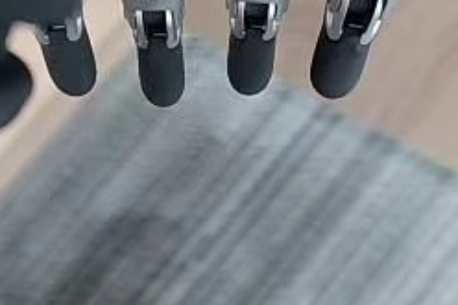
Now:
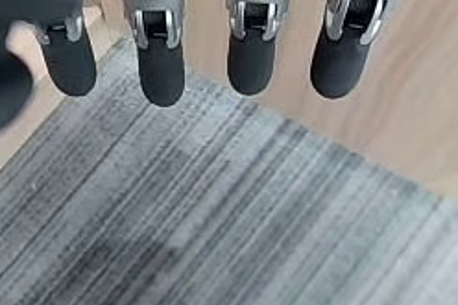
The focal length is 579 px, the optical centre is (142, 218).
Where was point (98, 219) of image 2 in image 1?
[130, 204]
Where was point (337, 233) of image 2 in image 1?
[370, 221]
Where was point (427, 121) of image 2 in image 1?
out of view
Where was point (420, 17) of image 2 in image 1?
out of view
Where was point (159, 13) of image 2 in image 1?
on the gripper
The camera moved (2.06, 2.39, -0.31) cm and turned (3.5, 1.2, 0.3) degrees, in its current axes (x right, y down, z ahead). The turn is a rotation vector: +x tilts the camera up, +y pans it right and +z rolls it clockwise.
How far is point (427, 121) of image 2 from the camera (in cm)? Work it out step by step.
Same point in image 1: out of view, so can't triangulate
Depth by eye ≈ 50.2 cm
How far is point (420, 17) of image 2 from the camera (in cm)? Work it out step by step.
Same point in image 1: out of view, so can't triangulate
Depth by eye ≈ 39.9 cm
